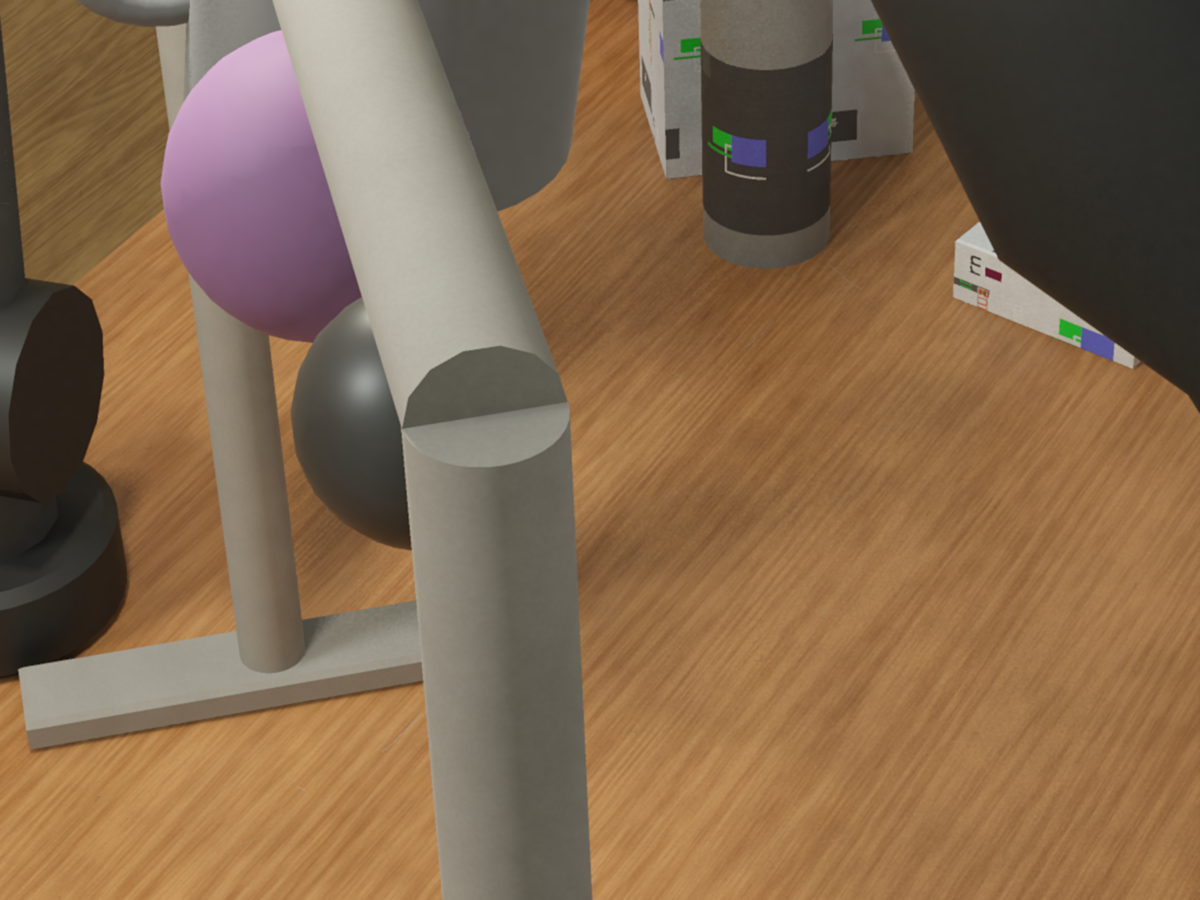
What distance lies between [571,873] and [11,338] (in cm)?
56.8

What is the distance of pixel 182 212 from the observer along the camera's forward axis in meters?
0.555

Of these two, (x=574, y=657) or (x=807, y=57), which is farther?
(x=807, y=57)

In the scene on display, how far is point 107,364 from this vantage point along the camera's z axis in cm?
116.2

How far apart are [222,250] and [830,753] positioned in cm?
47.5

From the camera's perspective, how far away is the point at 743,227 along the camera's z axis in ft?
3.901

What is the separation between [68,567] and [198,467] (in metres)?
0.105

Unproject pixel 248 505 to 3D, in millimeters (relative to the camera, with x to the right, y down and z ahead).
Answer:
(-107, 17, 965)

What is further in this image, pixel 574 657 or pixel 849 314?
pixel 849 314

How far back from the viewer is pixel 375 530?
46.1 centimetres

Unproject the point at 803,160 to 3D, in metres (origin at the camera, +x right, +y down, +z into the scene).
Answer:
(0.075, -0.107, 1.173)

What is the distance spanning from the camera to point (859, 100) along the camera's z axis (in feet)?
4.068

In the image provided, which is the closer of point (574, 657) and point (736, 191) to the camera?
point (574, 657)

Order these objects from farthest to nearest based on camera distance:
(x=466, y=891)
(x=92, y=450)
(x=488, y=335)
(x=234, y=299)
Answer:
1. (x=92, y=450)
2. (x=234, y=299)
3. (x=466, y=891)
4. (x=488, y=335)

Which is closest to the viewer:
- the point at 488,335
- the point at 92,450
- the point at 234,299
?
the point at 488,335

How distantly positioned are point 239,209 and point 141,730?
48.4 centimetres

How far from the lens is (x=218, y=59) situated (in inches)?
25.73

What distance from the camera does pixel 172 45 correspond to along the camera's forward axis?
86.8 cm

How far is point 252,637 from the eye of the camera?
0.998m

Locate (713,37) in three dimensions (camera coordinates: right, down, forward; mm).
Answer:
(41, -149, 1149)

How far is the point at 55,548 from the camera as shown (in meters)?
1.023

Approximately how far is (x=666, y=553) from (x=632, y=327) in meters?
0.132

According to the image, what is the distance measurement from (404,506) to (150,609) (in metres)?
0.610
